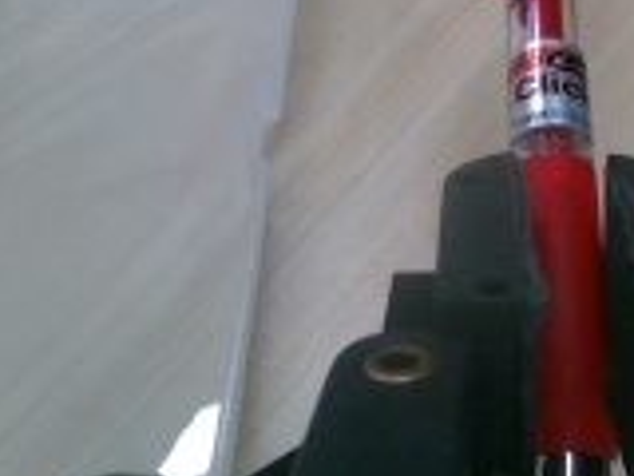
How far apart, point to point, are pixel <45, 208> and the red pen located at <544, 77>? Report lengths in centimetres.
It comes to 10.9cm.
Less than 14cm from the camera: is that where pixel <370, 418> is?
yes
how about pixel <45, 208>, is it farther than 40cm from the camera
no
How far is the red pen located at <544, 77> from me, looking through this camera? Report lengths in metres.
It's 0.116m away.
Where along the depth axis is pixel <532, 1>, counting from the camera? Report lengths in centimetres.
12.6cm.
